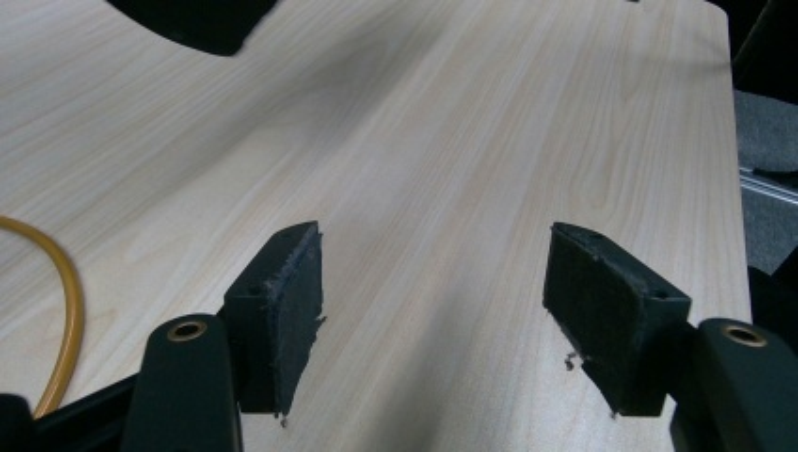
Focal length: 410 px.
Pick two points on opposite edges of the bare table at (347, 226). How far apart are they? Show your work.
Real span ≈ 33.8 cm
Edges: (40, 226), (742, 226)
Apparent span = 742 - 40 = 702 px
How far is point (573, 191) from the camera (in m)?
0.214
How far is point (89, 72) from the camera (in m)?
0.256
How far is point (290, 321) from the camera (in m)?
0.077
